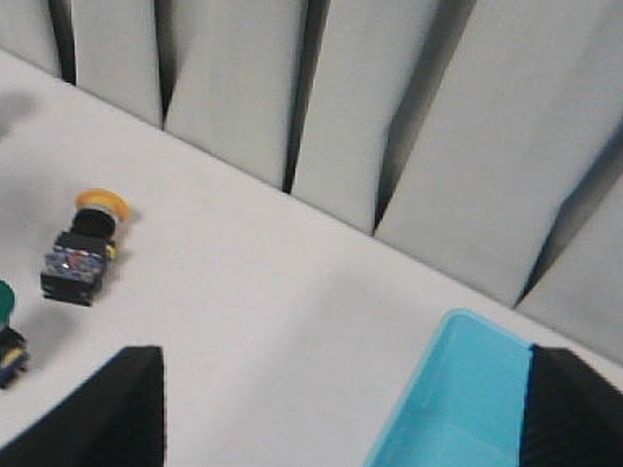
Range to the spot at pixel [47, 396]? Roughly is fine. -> about 51 cm
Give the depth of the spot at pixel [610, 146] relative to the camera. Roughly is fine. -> about 49 cm
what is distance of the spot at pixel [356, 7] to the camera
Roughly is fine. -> about 48 cm
